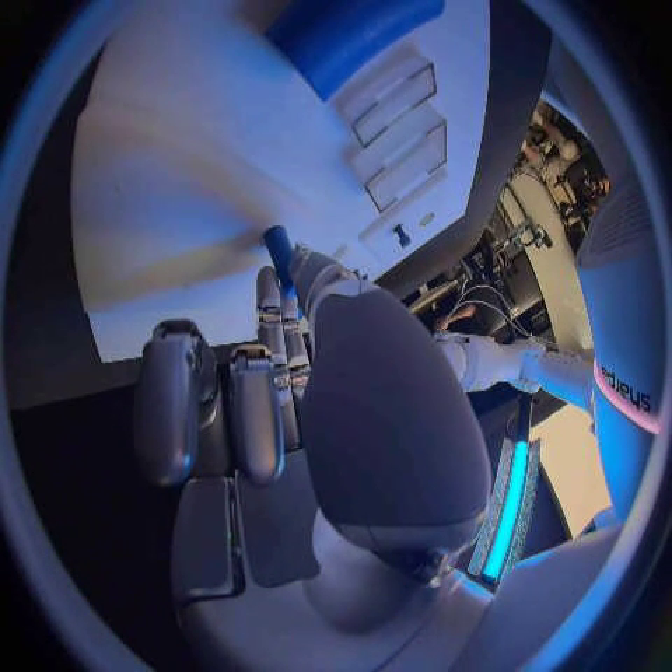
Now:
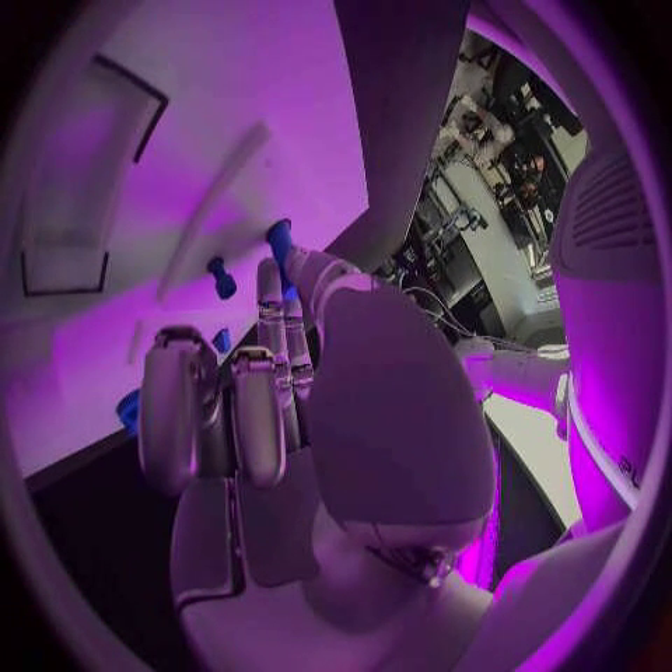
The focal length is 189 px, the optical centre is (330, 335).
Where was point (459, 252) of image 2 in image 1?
[523, 267]
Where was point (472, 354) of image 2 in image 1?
[527, 351]
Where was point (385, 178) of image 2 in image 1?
[477, 197]
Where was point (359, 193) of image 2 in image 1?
[462, 205]
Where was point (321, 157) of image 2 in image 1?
[455, 184]
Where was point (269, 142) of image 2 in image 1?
[443, 175]
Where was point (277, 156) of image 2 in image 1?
[443, 181]
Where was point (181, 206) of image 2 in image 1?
[405, 190]
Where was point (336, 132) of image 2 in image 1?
[465, 173]
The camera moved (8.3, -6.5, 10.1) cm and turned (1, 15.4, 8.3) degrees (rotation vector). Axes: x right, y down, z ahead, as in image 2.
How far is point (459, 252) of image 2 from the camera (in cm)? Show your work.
Same point in image 1: (523, 267)
Lens distortion: too large to triangulate
Depth by eye ≈ 119.3 cm
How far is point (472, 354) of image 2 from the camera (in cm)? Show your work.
Same point in image 1: (527, 351)
Lens distortion: too large to triangulate
Depth by eye ≈ 38.0 cm
